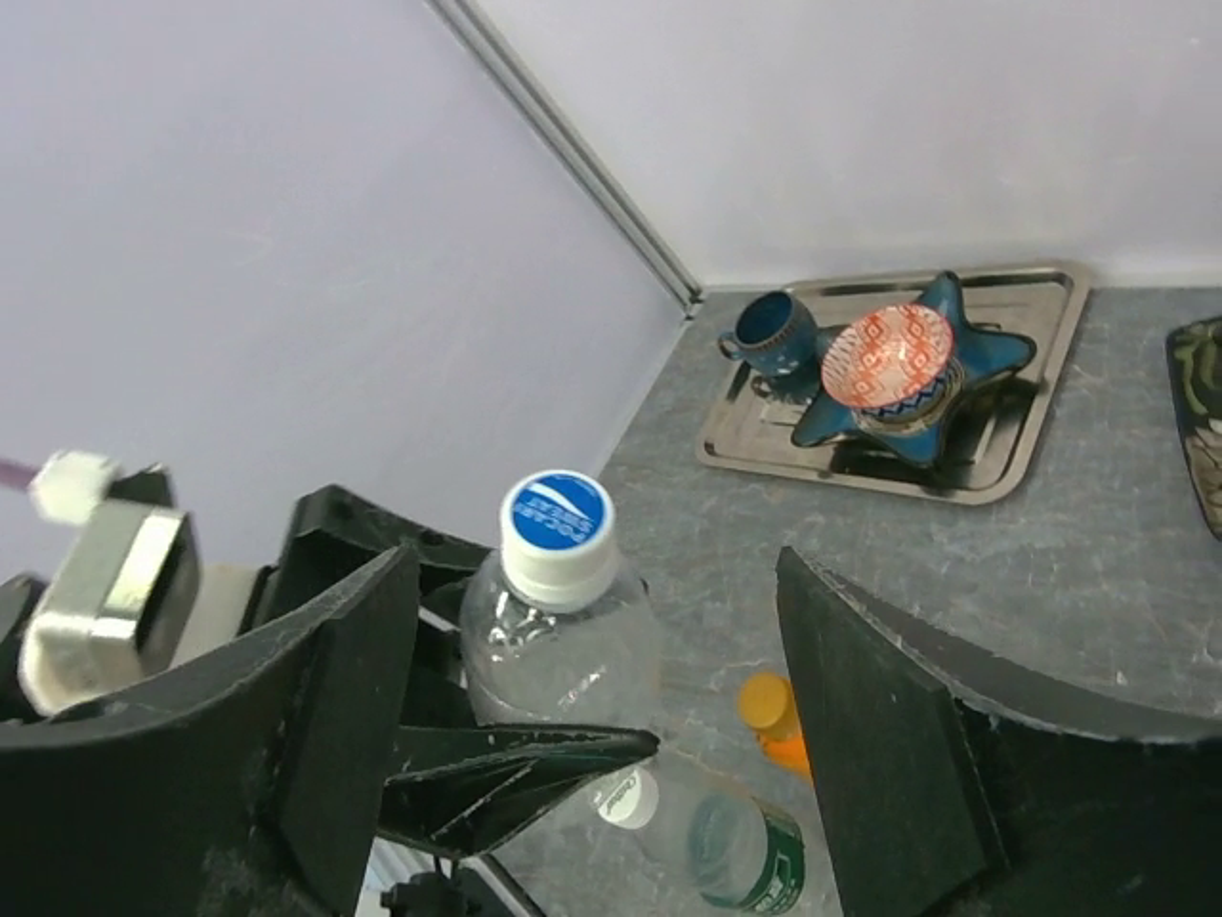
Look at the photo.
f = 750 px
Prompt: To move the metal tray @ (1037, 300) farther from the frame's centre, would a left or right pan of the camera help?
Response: Left.

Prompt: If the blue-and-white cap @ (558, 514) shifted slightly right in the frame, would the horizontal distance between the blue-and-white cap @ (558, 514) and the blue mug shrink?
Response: Yes.

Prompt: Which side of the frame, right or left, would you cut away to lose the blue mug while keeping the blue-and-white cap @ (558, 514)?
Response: Right.

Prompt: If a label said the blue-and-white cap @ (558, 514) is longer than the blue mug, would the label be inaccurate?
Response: Yes.

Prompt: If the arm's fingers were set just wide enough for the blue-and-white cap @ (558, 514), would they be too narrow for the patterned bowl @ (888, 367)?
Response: Yes.

